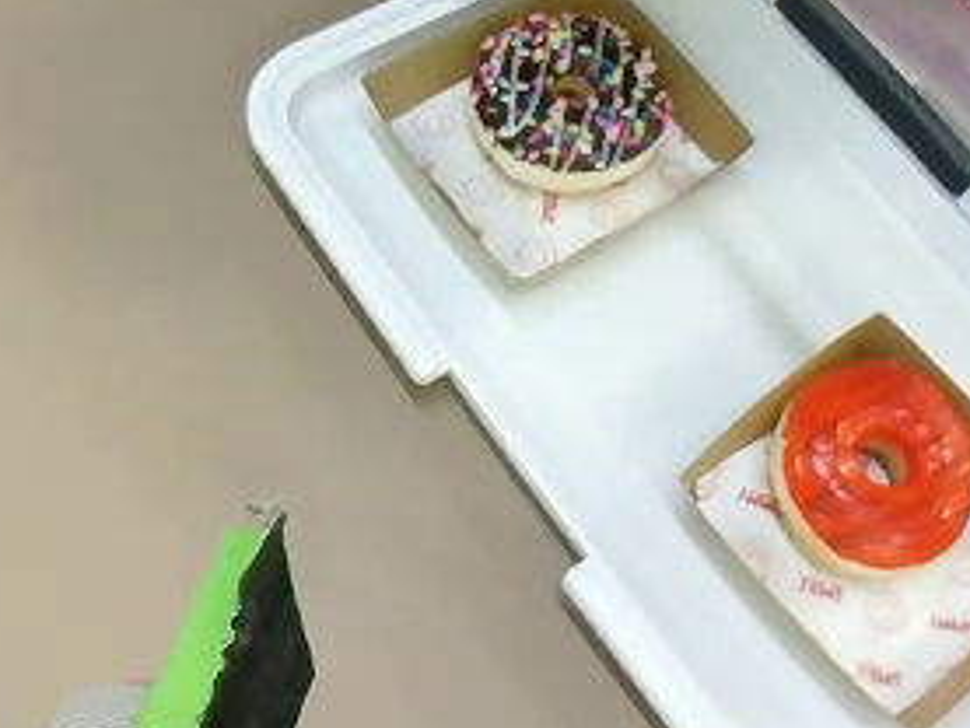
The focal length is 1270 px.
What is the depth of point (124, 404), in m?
0.512
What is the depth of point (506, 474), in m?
0.528
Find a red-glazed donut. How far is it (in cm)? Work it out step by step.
Position in the image: (877, 467)
Edge pixels: (849, 364), (900, 567)
Span in pixels = √((900 − 849)² + (567 − 364)²) = 209 px
True span ≈ 9.0 cm
Depth = focal length × true span / span in pixels = 1270 × 9.0 / 209 = 54.7 cm
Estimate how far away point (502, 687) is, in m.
0.479
